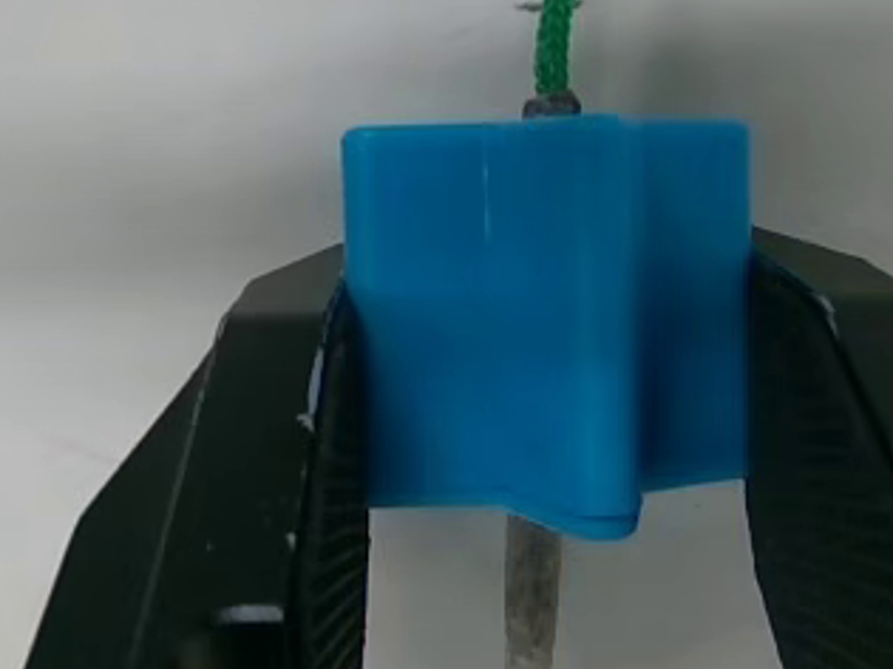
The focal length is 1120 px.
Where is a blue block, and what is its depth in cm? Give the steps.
Position in the image: (545, 267)
Edge pixels: (547, 120), (547, 523)
Span in pixels = 523 - 120 = 403 px
Real span ≈ 2.9 cm
Depth = focal length × real span / span in pixels = 1120 × 2.9 / 403 = 8.1 cm
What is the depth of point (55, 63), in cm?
11.1
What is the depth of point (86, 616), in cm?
6.1
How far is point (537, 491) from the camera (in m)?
0.08
